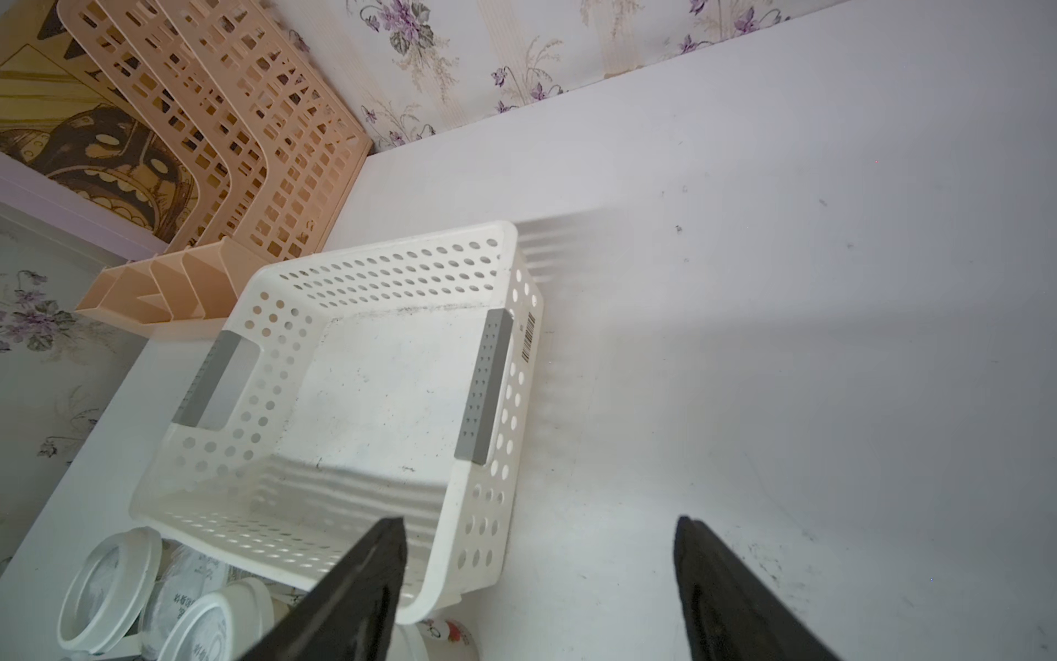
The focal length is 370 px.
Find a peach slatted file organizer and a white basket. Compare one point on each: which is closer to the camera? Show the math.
Peach slatted file organizer: pixel (167, 297), depth ≈ 48.3 cm
White basket: pixel (332, 428), depth ≈ 34.5 cm
Depths: 34.5 < 48.3
Closer to the camera: white basket
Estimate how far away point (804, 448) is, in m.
0.199
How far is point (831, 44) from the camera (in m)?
0.314
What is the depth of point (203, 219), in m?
0.518
